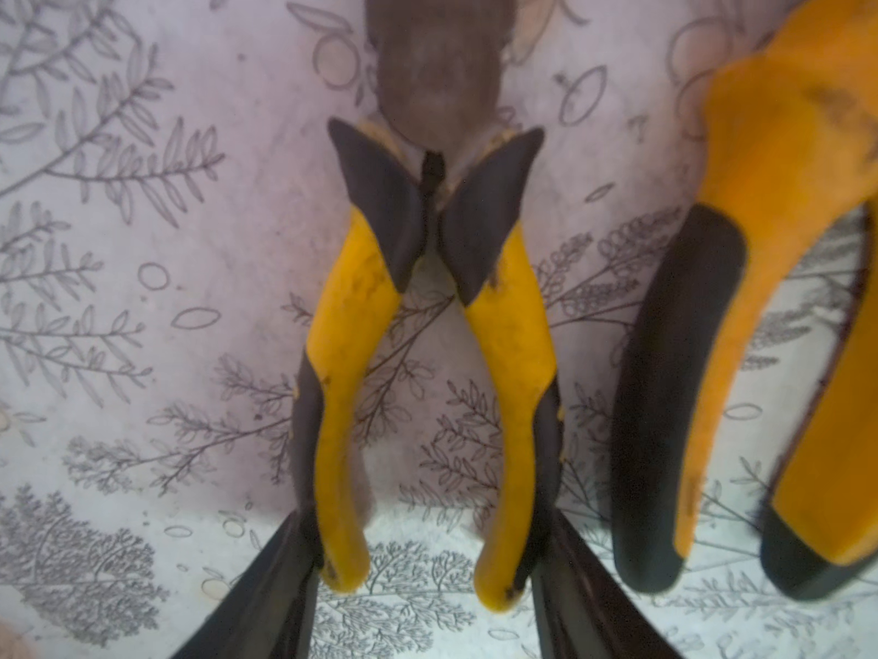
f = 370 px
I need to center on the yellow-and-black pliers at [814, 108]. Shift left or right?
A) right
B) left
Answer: A
